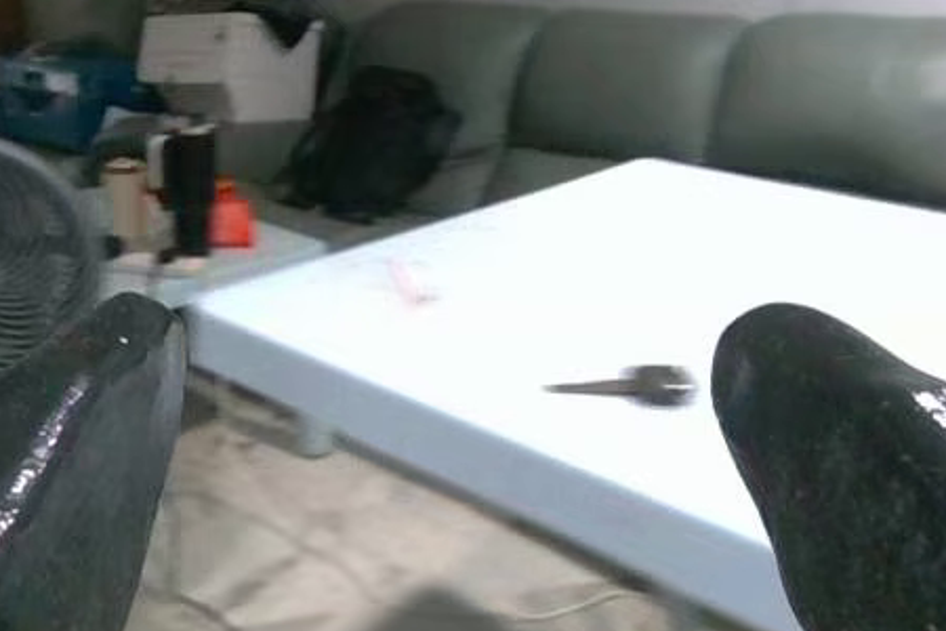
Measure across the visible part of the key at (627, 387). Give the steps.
True size ≈ 7.4 cm
Endpoints: (549, 387), (694, 387)
Size in pixels = 694 − 549 = 145 px
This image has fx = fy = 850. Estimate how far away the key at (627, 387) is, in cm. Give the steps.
Depth = focal length × true size / size in pixels = 850 × 7.4 / 145 = 43.4 cm
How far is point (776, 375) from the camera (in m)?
0.090
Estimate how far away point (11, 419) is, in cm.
6.9
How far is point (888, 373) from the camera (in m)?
0.077
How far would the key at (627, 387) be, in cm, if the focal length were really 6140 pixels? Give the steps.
Depth = focal length × true size / size in pixels = 6140 × 7.4 / 145 = 313.4 cm
